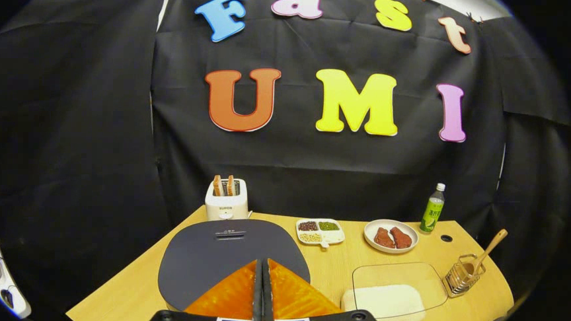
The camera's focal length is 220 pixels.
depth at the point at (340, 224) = 71.5 centimeters
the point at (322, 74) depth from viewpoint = 78.3 centimeters
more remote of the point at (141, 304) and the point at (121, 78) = the point at (121, 78)
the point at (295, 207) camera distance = 88.5 centimeters
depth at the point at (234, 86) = 81.2 centimeters
